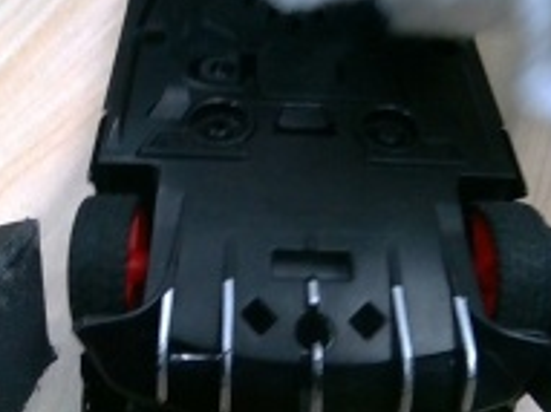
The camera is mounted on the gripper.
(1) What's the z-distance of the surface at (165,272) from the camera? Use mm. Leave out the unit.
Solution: 75
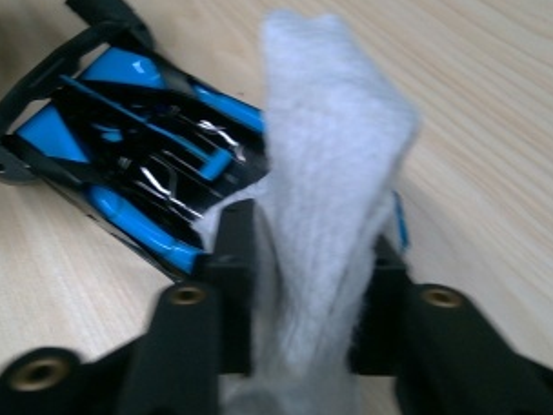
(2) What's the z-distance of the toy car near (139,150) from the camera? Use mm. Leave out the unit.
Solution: 131
